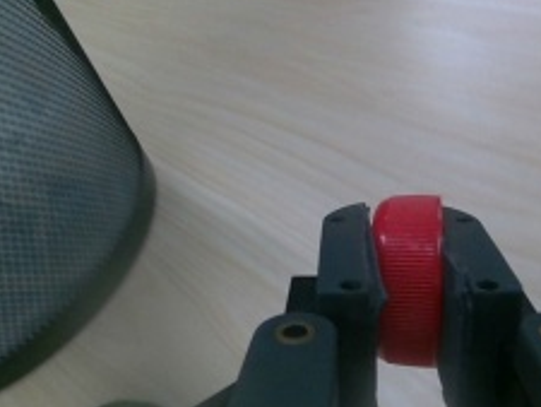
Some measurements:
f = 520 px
Camera-wise, the spot at pixel <143, 263> or the red cap located at <412, 278>, which is closer? Answer: the red cap located at <412, 278>
I'm checking: the spot at pixel <27, 164> further than 10 cm from the camera? (yes/no) Answer: yes
How far away does the spot at pixel <195, 174> sit from the point where this was shot? Answer: 30 cm
Distance of the spot at pixel <438, 287> from the lens? Answer: 9 cm
